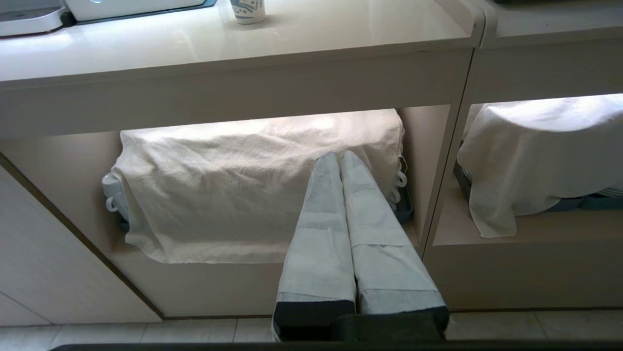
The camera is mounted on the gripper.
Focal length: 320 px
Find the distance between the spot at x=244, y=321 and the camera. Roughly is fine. 108 centimetres
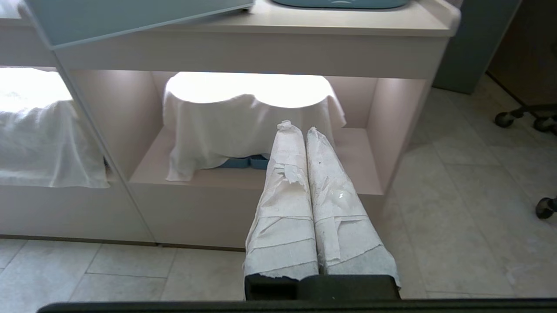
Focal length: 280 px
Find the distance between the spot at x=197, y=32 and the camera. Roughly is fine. 57 centimetres
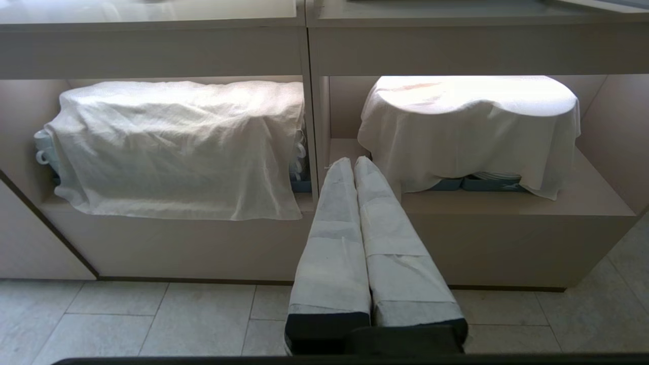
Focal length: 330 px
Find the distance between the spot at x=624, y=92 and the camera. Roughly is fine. 90 centimetres
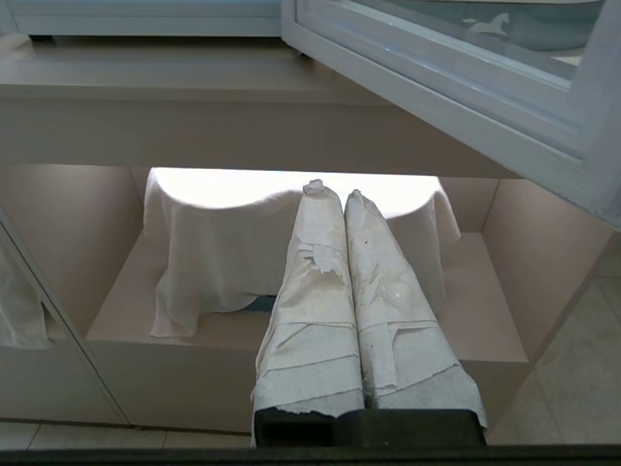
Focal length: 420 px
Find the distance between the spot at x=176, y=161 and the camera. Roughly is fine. 50 centimetres
